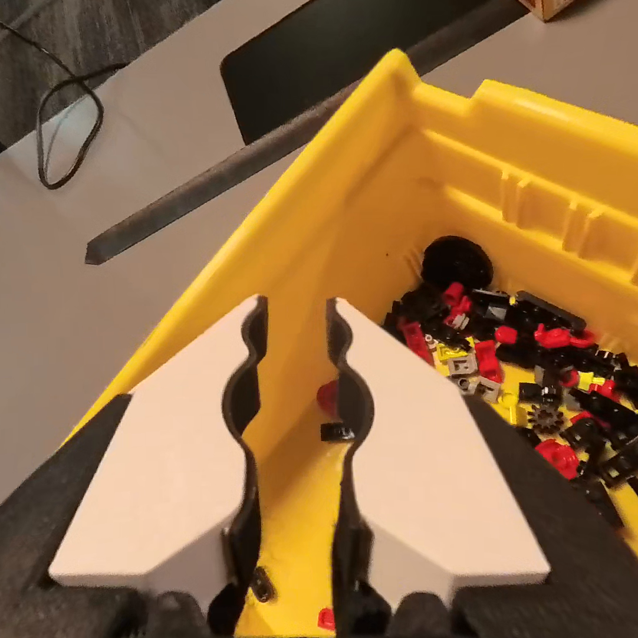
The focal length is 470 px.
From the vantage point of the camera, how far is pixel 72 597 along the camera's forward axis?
2.26 inches

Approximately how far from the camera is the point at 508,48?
0.893 feet

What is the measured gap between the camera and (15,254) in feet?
1.213

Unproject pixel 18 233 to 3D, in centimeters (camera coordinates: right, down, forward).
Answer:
(-24.0, -6.6, 37.8)

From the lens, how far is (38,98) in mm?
1968

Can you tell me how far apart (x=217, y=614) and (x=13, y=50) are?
277.8 centimetres

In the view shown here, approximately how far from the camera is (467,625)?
0.193 ft

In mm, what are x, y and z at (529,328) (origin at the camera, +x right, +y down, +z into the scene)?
(88, 5, 203)

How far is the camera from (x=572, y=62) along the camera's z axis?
0.837 ft

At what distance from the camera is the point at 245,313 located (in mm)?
121

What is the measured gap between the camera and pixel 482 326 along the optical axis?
0.694 feet

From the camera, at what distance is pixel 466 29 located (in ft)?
0.943

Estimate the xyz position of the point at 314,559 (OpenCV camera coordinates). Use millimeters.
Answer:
(-2, 108, 203)
